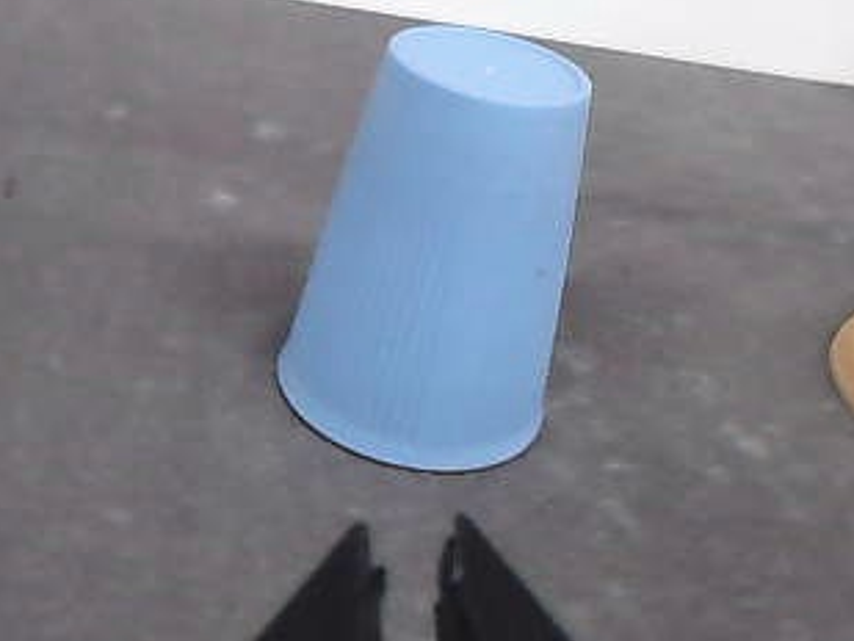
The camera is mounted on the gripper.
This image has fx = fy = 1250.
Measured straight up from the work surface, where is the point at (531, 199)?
0.09 metres.
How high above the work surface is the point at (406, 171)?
0.09 metres.
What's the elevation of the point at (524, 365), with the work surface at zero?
0.03 metres.
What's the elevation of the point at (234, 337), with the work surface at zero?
0.00 metres.
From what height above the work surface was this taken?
0.22 metres.
